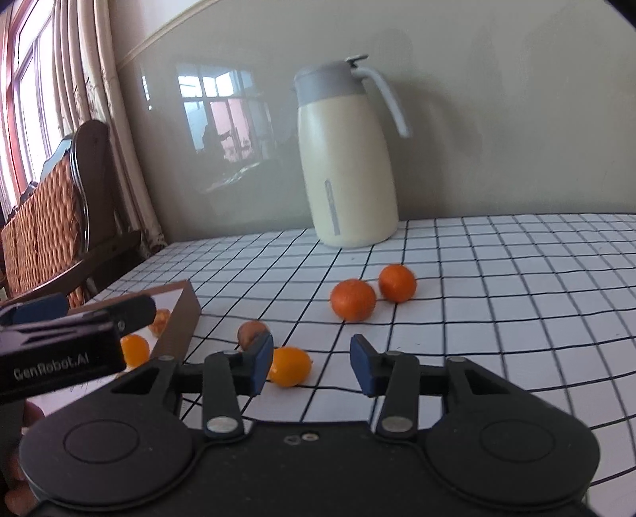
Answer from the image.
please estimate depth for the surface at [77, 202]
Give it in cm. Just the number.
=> 55.8
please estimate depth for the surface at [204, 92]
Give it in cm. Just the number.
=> 52.6
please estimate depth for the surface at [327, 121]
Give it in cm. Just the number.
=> 35.7
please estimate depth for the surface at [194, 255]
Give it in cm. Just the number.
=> 56.7
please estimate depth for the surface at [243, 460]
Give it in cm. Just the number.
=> 4.6
